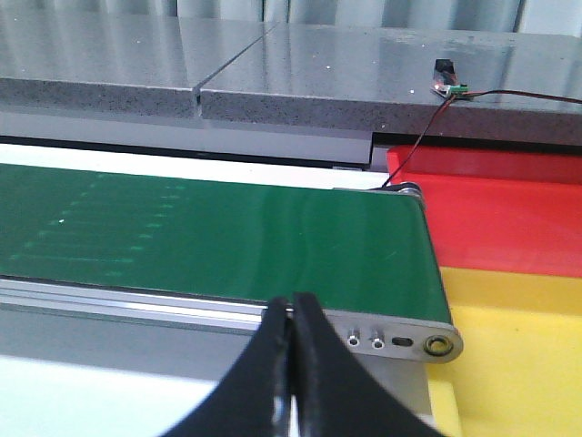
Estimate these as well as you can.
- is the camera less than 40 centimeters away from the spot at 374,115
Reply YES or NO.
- NO
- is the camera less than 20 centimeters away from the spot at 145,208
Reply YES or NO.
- NO
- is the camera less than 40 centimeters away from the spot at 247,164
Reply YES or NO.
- NO
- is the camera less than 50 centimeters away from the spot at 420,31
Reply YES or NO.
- NO
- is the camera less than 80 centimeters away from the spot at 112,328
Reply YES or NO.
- YES
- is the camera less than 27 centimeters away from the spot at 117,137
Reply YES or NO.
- NO
